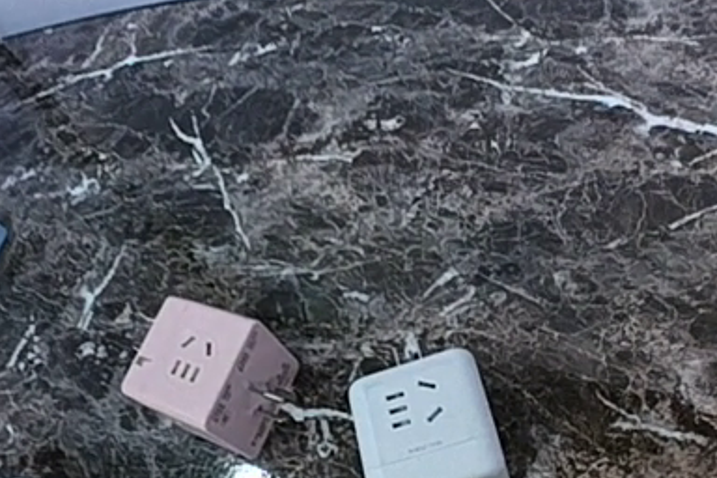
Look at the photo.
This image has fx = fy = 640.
- Would the pink cube seen at column 206, row 363 have a bigger row number than the white plug cube seen at column 434, row 463 in an image array where row 0 is the top? Format: JSON
- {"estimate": "no"}
- If someone behind the camera can't find the pink cube seen at column 206, row 363, should I say check to the left or right of the white plug cube seen at column 434, row 463? Format: JSON
- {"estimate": "left"}
- Which side of the white plug cube seen at column 434, row 463 is the midpoint between the white plug cube seen at column 434, row 463 and the pink cube seen at column 206, row 363, right or left? Format: JSON
- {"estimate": "left"}
- Reading the picture as a north-up map, is the pink cube seen at column 206, row 363 further north than the white plug cube seen at column 434, row 463? Format: JSON
- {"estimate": "yes"}
